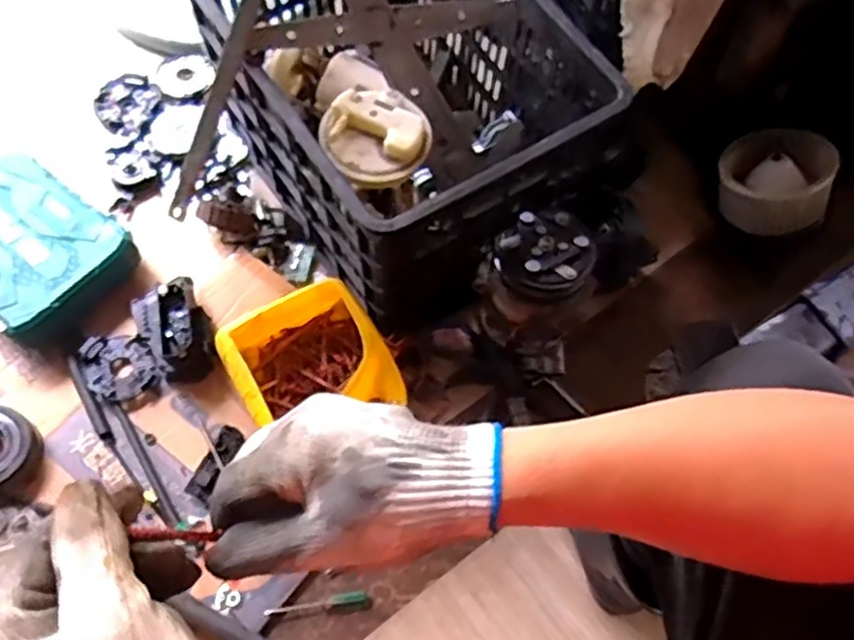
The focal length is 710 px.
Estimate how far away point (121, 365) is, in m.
0.908
